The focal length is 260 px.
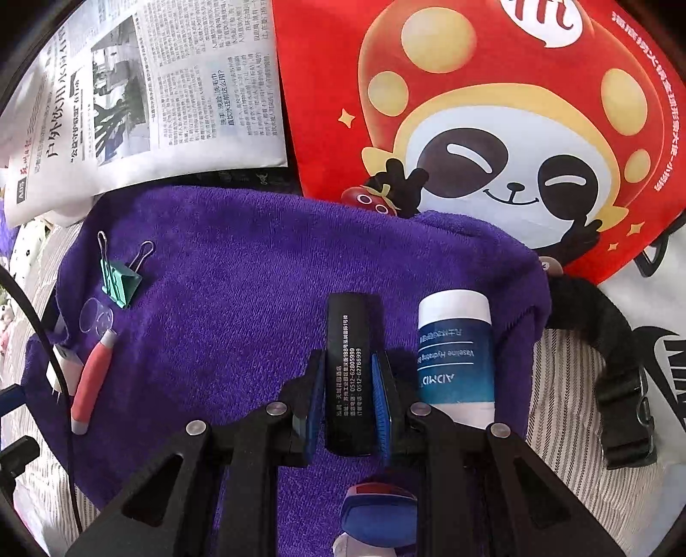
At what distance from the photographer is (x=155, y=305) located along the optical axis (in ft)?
0.46

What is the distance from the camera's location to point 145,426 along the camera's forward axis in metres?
0.11

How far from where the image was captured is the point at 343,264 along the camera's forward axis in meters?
0.14

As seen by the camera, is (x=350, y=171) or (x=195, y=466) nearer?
(x=195, y=466)

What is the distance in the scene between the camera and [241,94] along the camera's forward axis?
0.323ft

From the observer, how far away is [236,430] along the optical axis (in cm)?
7.0

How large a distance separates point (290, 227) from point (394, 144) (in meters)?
0.07

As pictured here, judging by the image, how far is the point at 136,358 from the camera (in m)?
0.12

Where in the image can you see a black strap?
(617, 386)

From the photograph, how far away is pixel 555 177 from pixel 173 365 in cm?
21.9

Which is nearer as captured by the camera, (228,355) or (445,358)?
(445,358)

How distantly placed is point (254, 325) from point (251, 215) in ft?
0.20

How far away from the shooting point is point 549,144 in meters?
0.07

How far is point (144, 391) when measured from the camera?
116mm

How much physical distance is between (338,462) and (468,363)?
75 millimetres

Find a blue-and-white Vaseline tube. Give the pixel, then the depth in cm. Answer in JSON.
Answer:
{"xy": [455, 351], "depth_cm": 9.7}

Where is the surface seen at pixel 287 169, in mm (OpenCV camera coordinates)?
(-36, -72, 141)

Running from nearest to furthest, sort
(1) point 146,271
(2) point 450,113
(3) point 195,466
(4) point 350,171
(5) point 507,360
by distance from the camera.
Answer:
(3) point 195,466 < (2) point 450,113 < (5) point 507,360 < (4) point 350,171 < (1) point 146,271

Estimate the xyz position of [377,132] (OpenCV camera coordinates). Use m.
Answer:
(0.012, -0.070, 0.101)

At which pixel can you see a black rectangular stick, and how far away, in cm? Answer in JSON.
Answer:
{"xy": [346, 373], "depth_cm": 11.6}
